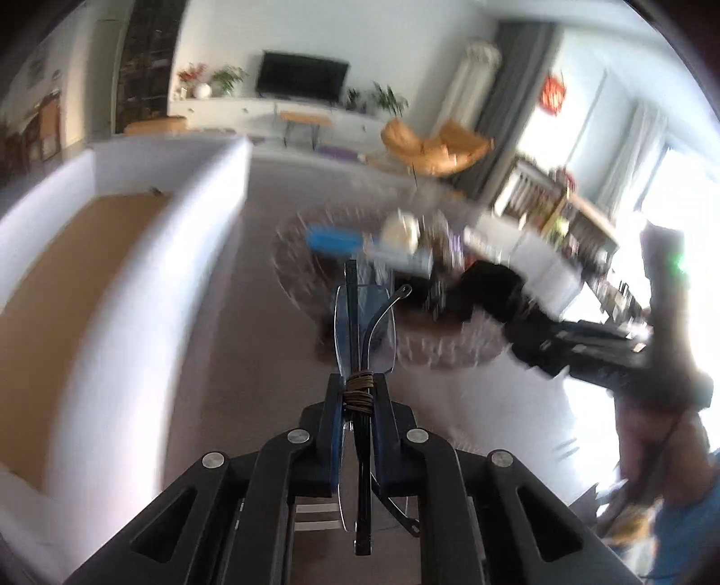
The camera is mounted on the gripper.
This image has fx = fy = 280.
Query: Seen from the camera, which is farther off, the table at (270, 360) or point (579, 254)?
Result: Point (579, 254)
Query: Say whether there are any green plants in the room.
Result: Yes, there are green plants at the back of the room.
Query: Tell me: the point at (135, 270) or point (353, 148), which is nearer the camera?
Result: The point at (135, 270)
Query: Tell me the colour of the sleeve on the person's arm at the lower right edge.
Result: The sleeve is blue.
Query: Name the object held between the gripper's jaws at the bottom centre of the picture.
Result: It is a pair of glasses.
